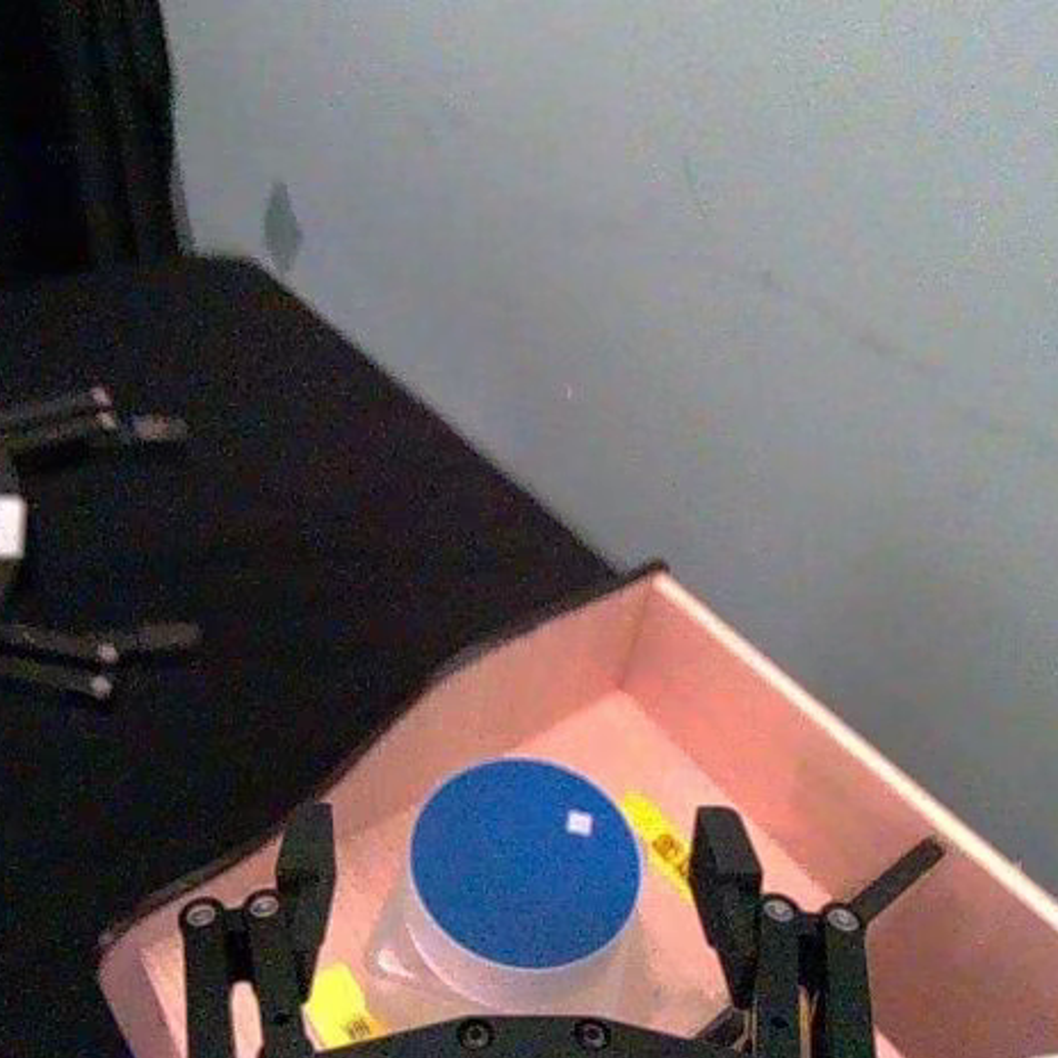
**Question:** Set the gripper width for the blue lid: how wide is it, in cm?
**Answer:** Approx. 5.1 centimetres.

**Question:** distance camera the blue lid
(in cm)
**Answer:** Approx. 20.0 centimetres.

